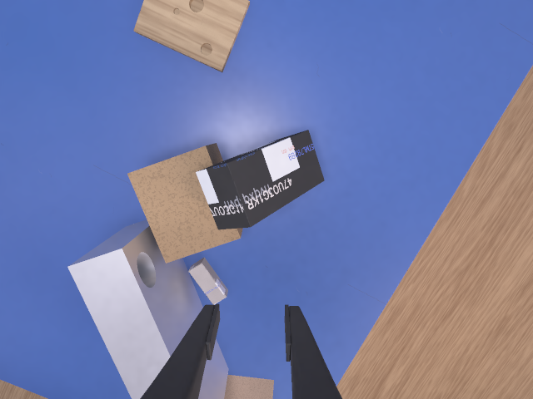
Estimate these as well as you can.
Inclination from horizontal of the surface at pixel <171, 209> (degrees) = 0
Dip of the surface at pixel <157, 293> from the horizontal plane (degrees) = 90
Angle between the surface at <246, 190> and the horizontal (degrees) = 48
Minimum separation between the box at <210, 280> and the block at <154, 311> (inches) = 0.3
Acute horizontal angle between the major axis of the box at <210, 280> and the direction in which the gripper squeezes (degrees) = 57
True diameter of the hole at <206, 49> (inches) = 0.5
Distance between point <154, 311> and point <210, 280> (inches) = 4.0
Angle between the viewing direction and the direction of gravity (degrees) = 11
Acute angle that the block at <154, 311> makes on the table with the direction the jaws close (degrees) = 71
